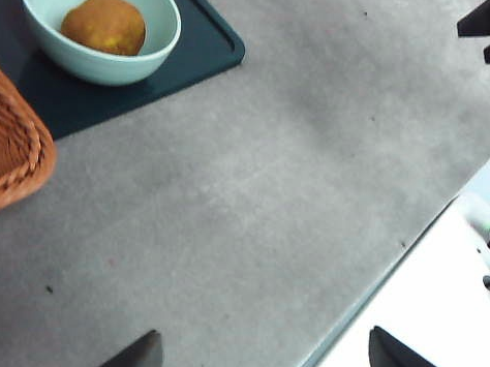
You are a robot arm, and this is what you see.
Still short of the brown fruit after the jaws advance 20in straight ahead?
no
which way to nudge the arm for the brown fruit, left or right
left
How far should I advance the hand so its fingertips are level with the teal-green bowl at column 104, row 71, in inches?
10.7
Left/right offset of the teal-green bowl with respect to the end effector, in inches? Count right as positive.
-4.9
